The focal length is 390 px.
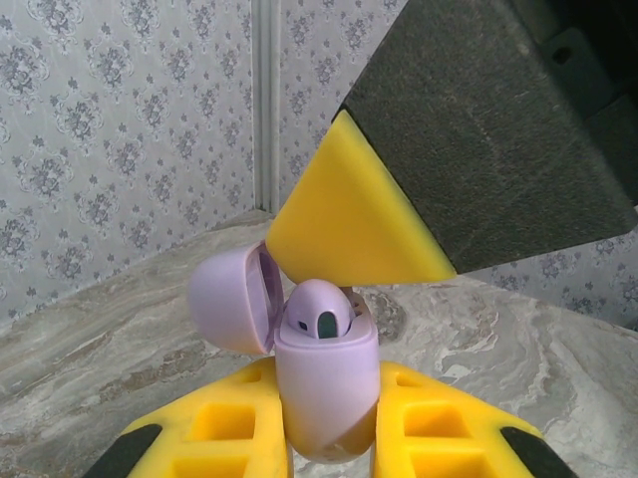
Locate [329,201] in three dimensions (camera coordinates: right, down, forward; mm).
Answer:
(1, -7, 73)

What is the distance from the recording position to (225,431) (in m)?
0.070

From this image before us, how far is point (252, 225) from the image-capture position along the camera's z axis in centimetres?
79.4

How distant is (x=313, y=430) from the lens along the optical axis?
0.069 m

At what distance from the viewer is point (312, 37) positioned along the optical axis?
72.3 cm

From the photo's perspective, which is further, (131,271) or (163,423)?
(131,271)

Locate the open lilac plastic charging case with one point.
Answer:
[327, 373]

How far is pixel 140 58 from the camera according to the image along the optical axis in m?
0.572

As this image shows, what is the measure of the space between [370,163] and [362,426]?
0.151ft

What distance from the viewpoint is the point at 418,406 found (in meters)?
0.069

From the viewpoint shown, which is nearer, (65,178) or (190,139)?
(65,178)

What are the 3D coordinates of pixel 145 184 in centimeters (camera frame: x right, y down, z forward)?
(-29.3, -9.0, 63.8)

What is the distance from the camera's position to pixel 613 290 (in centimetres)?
61.3

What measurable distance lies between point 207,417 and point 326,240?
0.039 meters

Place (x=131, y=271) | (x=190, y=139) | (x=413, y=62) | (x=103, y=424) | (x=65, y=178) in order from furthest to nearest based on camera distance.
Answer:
(x=190, y=139) → (x=131, y=271) → (x=65, y=178) → (x=103, y=424) → (x=413, y=62)

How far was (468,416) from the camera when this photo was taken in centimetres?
6.5

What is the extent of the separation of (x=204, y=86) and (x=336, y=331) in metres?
0.713

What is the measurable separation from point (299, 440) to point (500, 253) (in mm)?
49
